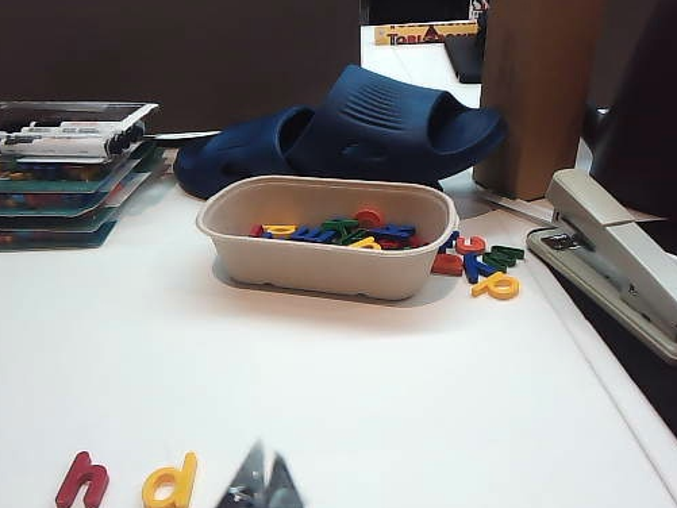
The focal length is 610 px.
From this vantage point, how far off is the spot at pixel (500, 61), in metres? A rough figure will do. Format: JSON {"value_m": 0.54}
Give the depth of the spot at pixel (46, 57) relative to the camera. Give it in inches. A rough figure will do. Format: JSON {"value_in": 26}
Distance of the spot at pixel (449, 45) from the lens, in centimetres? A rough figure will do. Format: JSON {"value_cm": 110}
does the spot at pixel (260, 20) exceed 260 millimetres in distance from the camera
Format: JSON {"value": true}
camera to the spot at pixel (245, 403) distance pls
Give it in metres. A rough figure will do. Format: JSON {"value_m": 0.35}
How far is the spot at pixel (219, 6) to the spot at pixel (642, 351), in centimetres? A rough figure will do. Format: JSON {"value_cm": 51}
